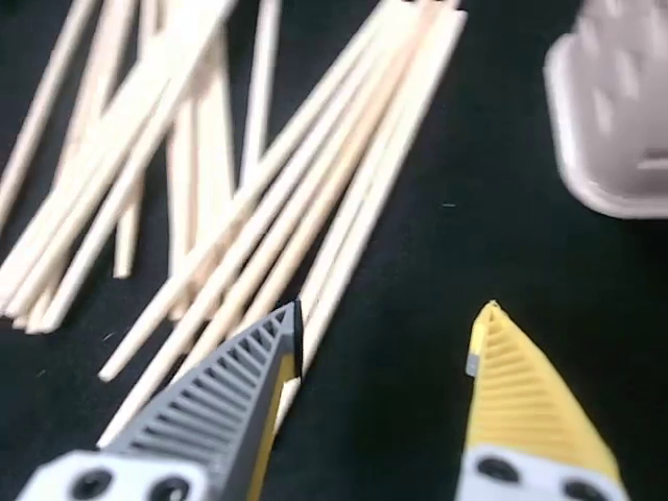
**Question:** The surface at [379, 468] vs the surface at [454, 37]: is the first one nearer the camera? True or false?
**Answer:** True.

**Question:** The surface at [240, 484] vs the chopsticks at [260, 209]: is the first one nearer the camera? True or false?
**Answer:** True.

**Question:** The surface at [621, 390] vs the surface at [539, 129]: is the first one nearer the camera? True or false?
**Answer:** True.

